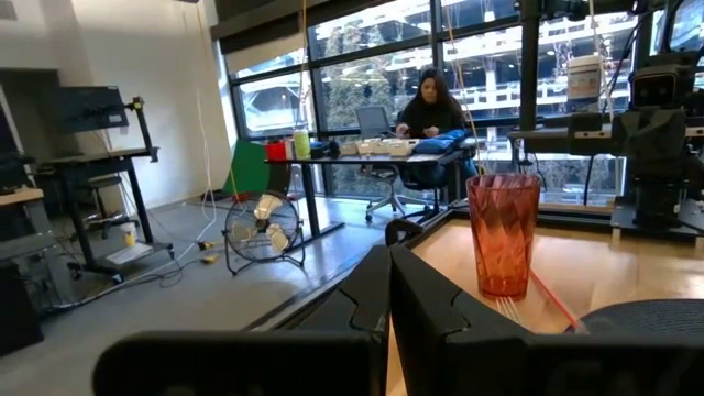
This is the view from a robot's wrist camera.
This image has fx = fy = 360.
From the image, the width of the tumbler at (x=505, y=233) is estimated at 7 centimetres.
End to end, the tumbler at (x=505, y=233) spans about 16 centimetres.
